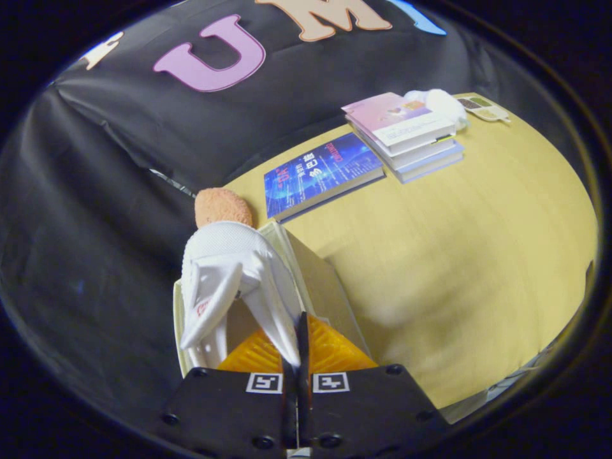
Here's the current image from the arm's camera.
Measured point to point, the surface at column 337, row 224 and the surface at column 419, row 110 are 349 mm apart.
The surface at column 224, row 149 sits 661 mm from the camera.
From where the picture was taken, the surface at column 396, row 337 is about 246 mm away.
In this image, the depth of the surface at column 337, row 224 is roughly 392 mm.
